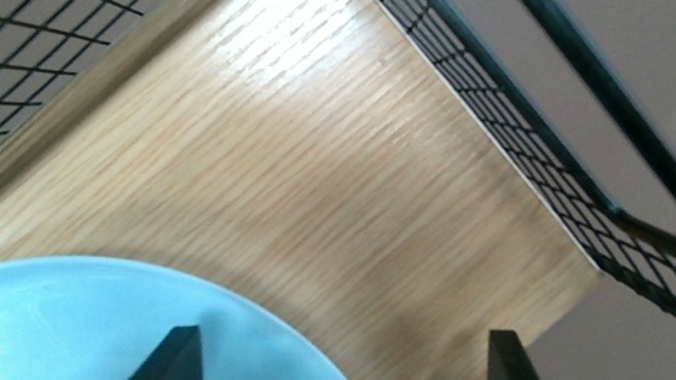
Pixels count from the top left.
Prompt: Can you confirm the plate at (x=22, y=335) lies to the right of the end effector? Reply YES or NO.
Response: NO

